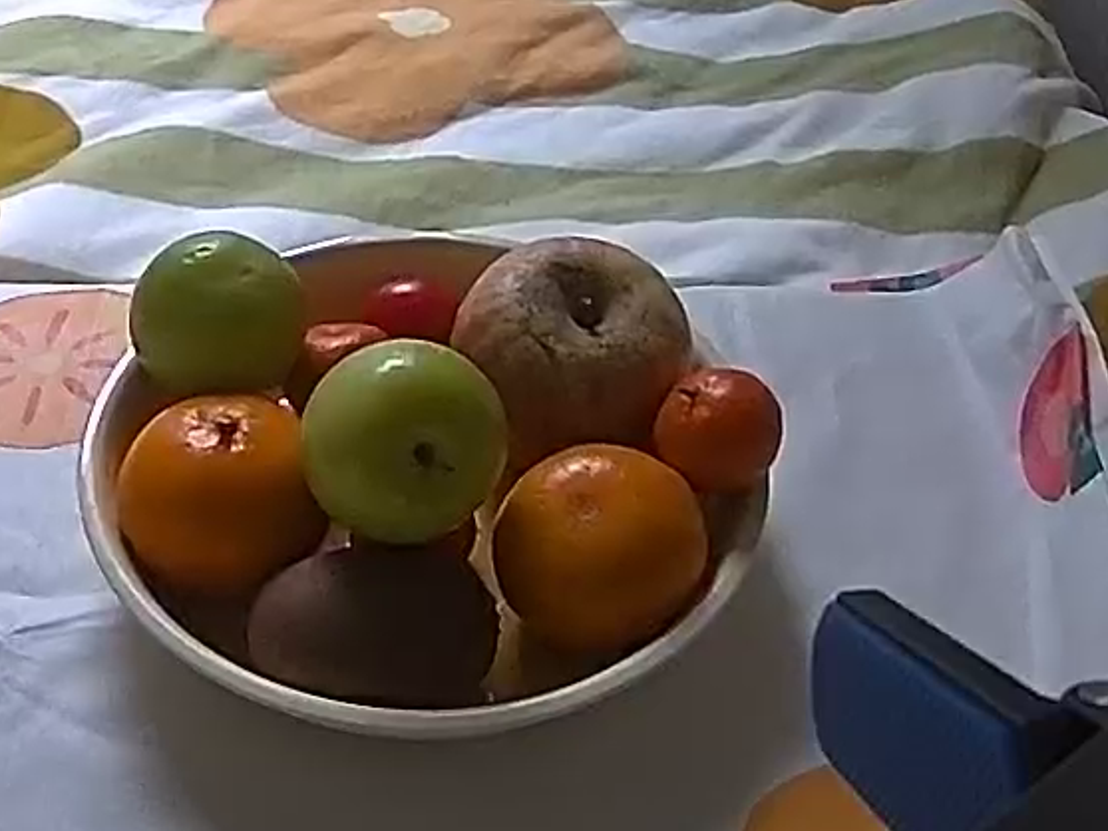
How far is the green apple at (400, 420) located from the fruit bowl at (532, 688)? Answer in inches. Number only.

3.2

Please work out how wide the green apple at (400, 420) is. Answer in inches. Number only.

2.0

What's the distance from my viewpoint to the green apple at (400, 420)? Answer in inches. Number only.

14.6

